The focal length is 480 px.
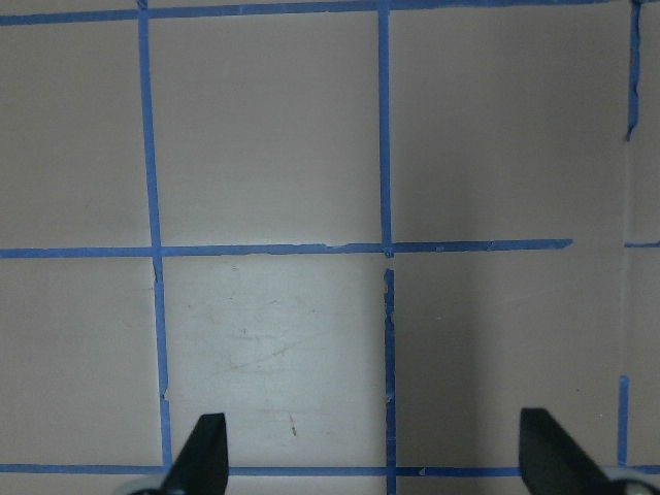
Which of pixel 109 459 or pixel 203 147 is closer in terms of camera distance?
pixel 203 147

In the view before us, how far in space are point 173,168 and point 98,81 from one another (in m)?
0.12

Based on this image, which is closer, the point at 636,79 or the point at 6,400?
the point at 636,79

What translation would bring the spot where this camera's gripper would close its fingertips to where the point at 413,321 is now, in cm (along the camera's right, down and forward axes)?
(7.1, 1.7, 33.7)

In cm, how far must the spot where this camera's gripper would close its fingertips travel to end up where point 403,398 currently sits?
36.4

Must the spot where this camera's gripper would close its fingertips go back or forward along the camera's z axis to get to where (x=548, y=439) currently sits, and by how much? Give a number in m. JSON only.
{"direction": "back", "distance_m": 0.036}

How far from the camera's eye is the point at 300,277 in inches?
19.60

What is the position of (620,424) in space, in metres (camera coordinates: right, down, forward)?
(0.301, 0.183, 0.499)

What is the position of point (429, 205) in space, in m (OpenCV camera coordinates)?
(0.098, -0.045, 0.487)

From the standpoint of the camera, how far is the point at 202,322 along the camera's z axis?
506 mm

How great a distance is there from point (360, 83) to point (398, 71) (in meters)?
0.04

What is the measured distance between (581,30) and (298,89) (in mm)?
284

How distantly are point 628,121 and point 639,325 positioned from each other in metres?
0.21

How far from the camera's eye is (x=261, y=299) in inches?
19.74

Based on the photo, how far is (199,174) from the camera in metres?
0.49

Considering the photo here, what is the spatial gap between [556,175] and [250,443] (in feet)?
1.39

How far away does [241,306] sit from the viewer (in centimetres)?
50.3

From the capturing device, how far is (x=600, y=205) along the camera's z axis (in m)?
0.48

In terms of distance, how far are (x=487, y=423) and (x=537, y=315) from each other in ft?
0.41

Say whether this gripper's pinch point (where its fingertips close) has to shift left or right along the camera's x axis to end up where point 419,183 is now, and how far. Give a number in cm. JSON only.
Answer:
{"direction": "right", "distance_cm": 7.5}

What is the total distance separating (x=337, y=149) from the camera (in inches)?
19.11

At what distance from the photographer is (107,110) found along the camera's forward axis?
0.49 meters

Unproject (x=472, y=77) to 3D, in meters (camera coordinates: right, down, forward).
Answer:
(0.139, -0.171, 0.475)

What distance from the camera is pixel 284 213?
49.3 centimetres
